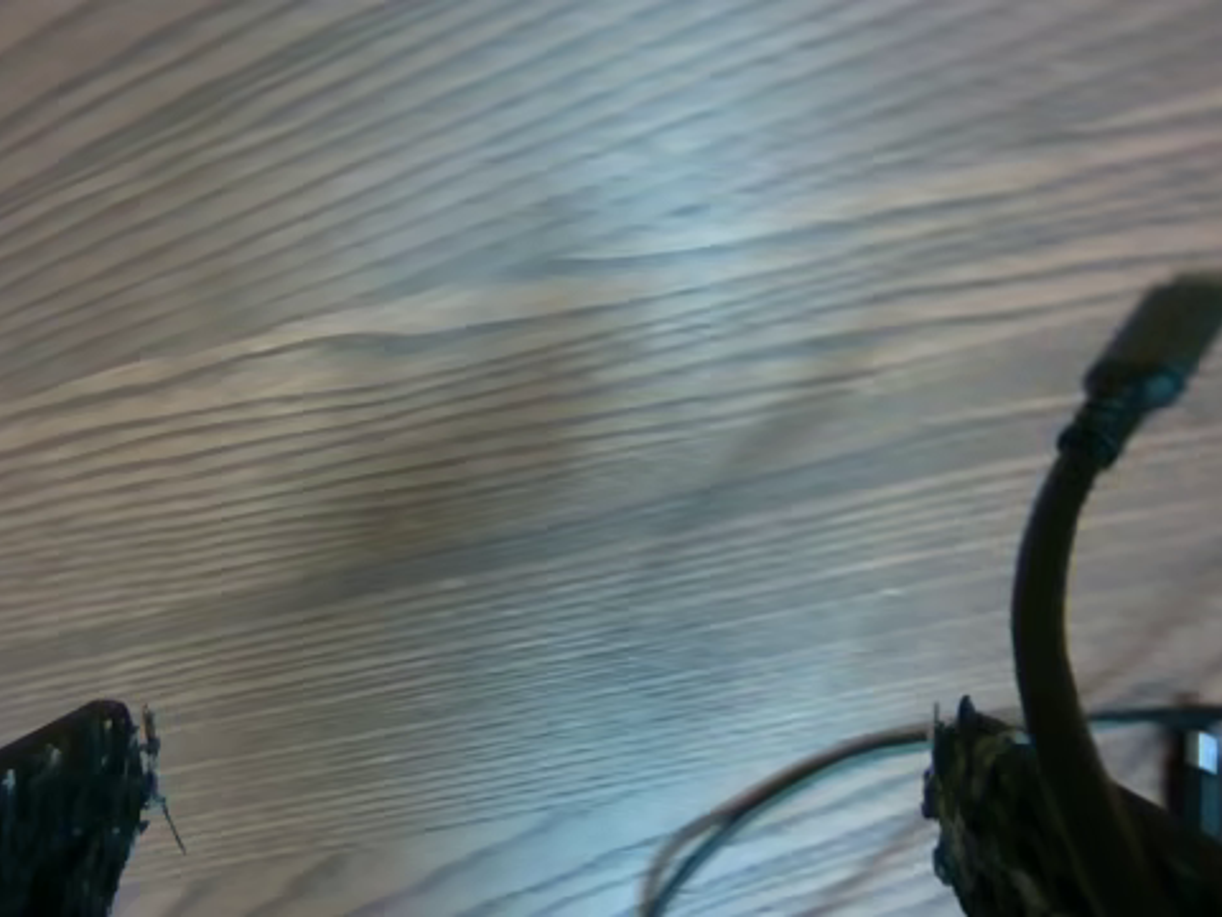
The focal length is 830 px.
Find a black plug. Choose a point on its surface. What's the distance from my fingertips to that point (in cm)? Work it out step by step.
Where the fingertips would meet: pixel (541, 752), depth ≈ 9.5 cm
Black plug: pixel (1154, 340), depth ≈ 22.8 cm
Forward = object depth - fingertip depth = 22.8 - 9.5 = 13.3 cm
Right of the fingertips ≈ 16.9 cm
Down from the fingertips ≈ -6.7 cm
Distance = sqrt(forward^2 + right^2 + down^2) = sqrt(13.3^2 + 16.9^2 + (-6.7)^2) = 22.5 cm
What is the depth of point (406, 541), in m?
0.25
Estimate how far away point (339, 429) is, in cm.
24.1
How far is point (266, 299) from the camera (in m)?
0.23
